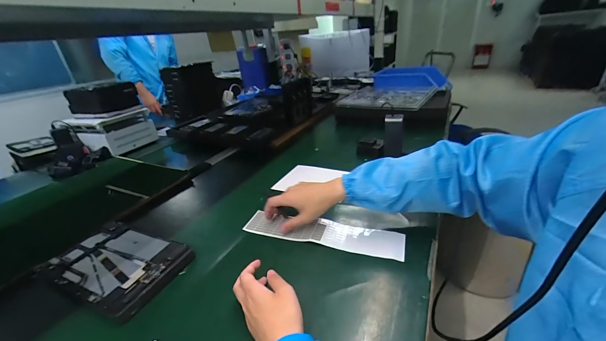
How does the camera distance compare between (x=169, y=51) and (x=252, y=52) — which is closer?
(x=252, y=52)

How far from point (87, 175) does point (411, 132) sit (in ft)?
3.73

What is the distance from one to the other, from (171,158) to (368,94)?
3.027 feet

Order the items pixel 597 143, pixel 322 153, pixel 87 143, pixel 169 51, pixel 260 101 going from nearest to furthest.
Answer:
1. pixel 597 143
2. pixel 322 153
3. pixel 87 143
4. pixel 260 101
5. pixel 169 51

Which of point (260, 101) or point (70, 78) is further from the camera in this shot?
point (70, 78)

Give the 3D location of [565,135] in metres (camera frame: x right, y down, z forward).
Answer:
(0.286, -0.038, 0.286)

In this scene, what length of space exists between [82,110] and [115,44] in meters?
0.86

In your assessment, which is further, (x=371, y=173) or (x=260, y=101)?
(x=260, y=101)

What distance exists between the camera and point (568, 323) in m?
0.22

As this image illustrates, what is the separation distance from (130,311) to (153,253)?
0.356ft

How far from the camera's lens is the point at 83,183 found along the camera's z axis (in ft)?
2.60

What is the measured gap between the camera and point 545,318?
249 millimetres

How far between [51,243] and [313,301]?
594 millimetres

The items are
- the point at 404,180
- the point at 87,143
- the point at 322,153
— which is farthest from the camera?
the point at 87,143

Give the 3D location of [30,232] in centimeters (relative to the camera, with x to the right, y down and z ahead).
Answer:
(-62.1, 14.0, 59.8)

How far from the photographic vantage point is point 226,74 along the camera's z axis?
2.24 metres

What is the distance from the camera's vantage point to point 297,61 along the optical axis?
1.79 metres

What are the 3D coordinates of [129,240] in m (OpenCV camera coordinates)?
(-0.356, 0.144, 0.539)

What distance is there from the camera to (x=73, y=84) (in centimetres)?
207.6

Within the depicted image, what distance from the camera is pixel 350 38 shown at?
5.767 ft

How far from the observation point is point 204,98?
5.265 feet

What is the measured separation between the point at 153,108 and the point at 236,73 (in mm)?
727

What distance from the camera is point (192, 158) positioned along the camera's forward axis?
1134 mm
